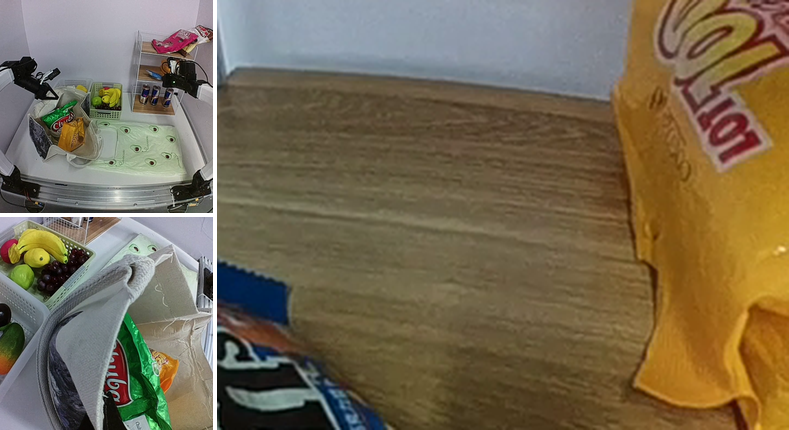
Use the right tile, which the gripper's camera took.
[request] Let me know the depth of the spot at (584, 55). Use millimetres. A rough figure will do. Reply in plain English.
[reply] I'd estimate 358 mm.
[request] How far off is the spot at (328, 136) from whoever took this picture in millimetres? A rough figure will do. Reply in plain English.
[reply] The depth is 259 mm.
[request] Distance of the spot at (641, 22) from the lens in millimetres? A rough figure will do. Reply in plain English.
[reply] 215 mm from the camera.
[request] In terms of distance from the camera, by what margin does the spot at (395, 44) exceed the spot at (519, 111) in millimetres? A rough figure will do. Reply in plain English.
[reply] About 83 mm.
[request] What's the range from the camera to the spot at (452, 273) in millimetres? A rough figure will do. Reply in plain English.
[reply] Around 208 mm.
